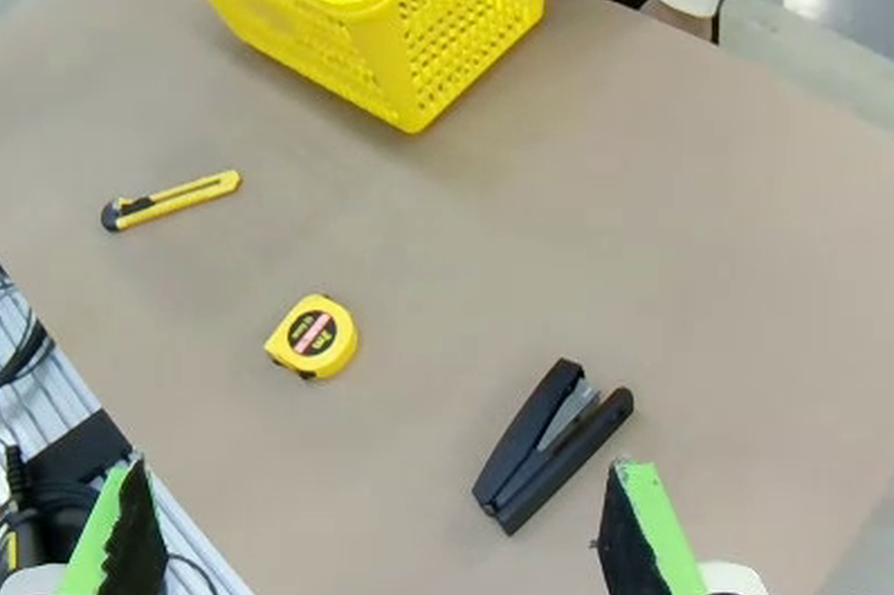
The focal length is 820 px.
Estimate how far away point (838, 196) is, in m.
0.565
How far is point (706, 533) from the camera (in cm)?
46.3
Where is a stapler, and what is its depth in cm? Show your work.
Pixel: (567, 420)
Endpoints: (516, 418), (576, 469)
Span in pixels = √((576 − 516)² + (469 − 418)²) = 79 px
True span ≈ 5.1 cm
Depth = focal length × true span ÷ span in pixels = 820 × 5.1 ÷ 79 = 52.9 cm
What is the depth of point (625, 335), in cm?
55.8
